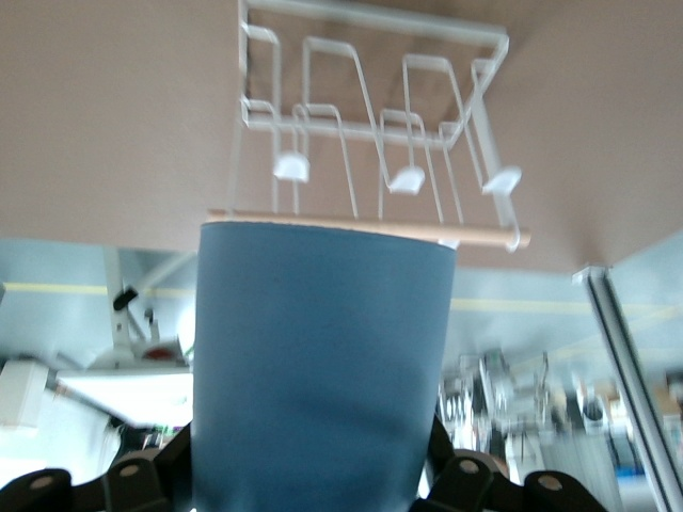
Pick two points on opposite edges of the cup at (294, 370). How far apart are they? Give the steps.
True size ≈ 6.4 cm
Edge pixels: (194, 362), (437, 382)
Size in the image = √((437 - 194)² + (382 - 362)²) = 244 px
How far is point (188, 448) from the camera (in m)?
0.12
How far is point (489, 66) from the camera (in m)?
0.38
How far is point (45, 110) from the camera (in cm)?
40.2
